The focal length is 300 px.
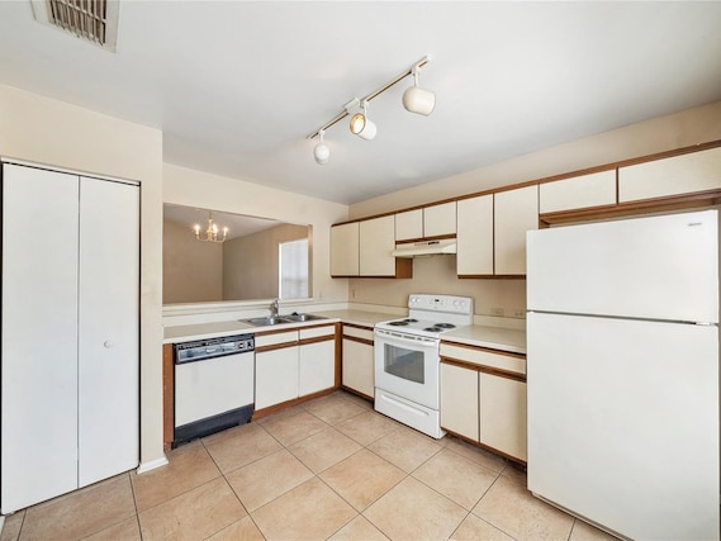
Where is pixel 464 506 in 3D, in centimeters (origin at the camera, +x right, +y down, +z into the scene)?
(63, 141, 173)

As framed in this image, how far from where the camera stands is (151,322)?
217 centimetres

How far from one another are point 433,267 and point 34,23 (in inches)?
120

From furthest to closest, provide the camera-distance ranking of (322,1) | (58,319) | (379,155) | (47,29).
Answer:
(379,155), (58,319), (47,29), (322,1)

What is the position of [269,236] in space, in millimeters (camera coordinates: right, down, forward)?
(-1599, -612, 5381)

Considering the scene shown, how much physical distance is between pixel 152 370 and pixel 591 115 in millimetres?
3470

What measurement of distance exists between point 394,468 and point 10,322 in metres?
2.48

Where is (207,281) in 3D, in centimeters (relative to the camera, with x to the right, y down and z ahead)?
(-314, 24, 632)

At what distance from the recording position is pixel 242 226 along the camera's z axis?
16.8 feet

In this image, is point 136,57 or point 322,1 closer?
point 322,1

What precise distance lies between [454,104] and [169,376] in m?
2.79

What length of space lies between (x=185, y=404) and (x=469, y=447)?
2.26 meters

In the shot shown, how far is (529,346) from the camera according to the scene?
1.77 metres

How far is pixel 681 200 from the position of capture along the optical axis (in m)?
1.58

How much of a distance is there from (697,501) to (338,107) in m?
2.71

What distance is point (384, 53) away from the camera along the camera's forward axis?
138 centimetres

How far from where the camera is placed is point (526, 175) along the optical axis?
8.18ft

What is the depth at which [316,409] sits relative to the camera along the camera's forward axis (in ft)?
9.91

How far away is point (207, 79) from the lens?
1630 mm

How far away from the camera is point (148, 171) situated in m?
2.17

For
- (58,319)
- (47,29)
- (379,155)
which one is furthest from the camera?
(379,155)

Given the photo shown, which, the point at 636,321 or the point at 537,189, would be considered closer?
the point at 636,321

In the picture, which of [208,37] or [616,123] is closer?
[208,37]
